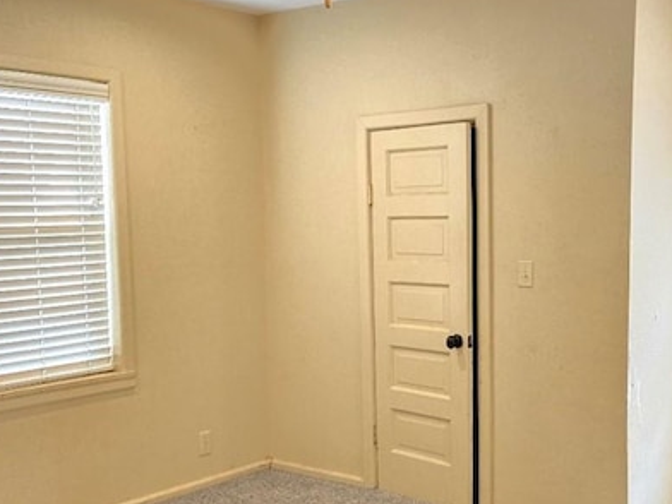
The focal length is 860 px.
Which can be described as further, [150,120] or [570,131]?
[150,120]

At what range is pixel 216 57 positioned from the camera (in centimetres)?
471

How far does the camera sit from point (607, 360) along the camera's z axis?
3615 mm

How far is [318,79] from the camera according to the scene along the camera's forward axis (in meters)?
4.66

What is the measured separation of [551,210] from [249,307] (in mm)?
1887

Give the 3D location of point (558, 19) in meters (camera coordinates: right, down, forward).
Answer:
(0.95, -1.00, 3.72)

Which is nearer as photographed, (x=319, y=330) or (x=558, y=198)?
(x=558, y=198)

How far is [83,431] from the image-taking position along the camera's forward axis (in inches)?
163

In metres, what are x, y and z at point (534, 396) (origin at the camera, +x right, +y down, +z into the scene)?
(0.90, 0.66, 3.85)

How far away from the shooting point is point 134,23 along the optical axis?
4.34 metres

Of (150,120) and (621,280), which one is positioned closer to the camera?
(621,280)

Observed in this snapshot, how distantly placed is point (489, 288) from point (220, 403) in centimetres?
168

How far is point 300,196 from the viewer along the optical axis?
4.78 meters

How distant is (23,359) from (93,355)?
35 cm

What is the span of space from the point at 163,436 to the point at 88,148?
4.83 ft

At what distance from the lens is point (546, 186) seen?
3773mm

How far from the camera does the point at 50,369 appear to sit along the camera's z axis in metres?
4.05

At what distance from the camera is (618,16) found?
3.55 m

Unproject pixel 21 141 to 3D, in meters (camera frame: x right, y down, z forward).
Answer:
(-1.36, -0.48, 3.96)

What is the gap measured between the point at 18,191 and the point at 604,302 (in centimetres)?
259

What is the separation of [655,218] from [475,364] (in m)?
1.06
